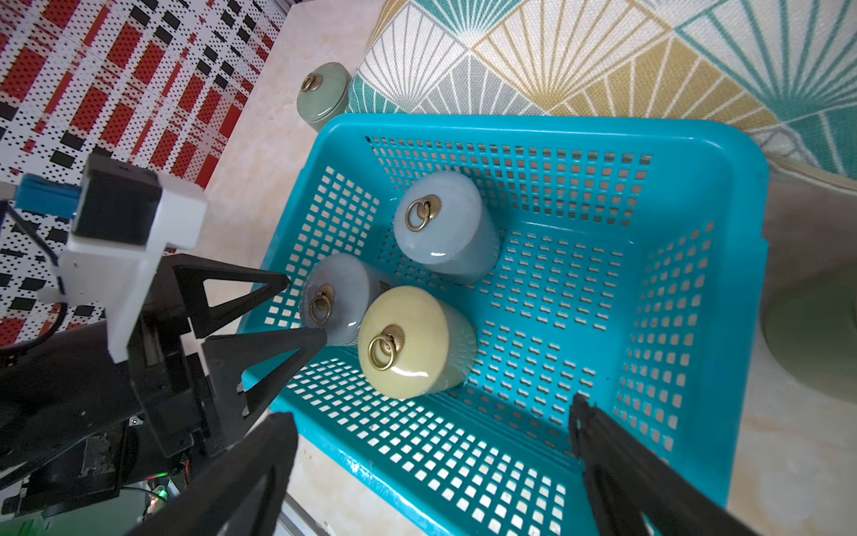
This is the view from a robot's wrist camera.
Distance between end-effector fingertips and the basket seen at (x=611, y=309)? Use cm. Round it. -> Approximately 23 centimeters
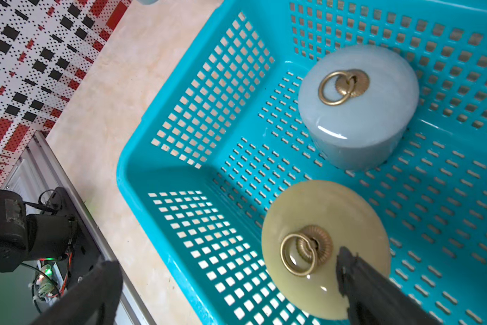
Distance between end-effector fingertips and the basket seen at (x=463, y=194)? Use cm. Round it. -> Approximately 22 centimeters
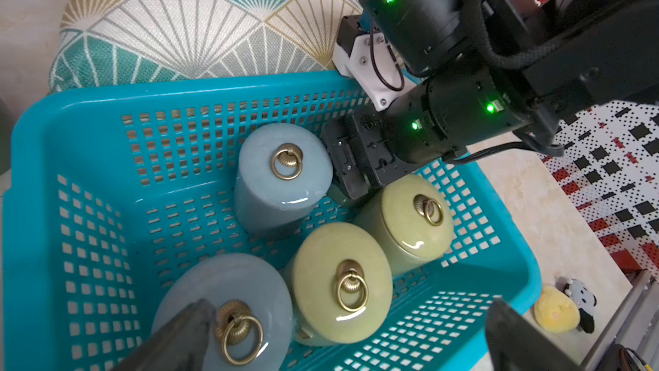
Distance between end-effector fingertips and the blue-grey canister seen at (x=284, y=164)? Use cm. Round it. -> Approximately 15 centimeters
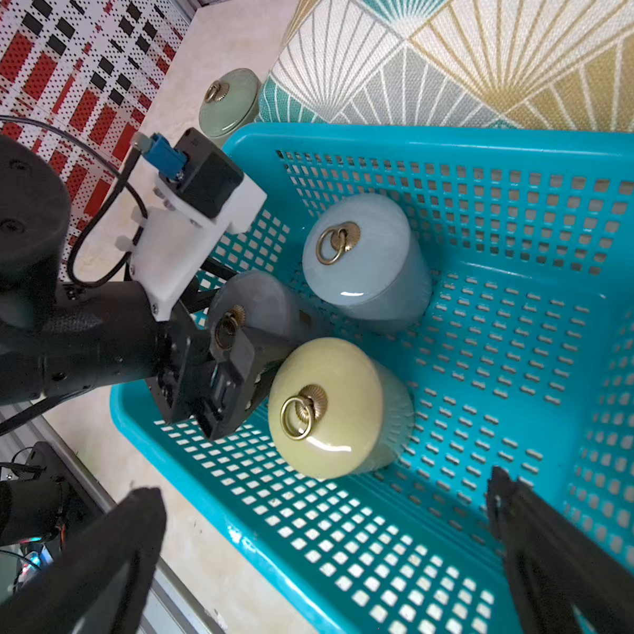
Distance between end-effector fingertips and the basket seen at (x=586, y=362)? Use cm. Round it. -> Approximately 23 centimeters
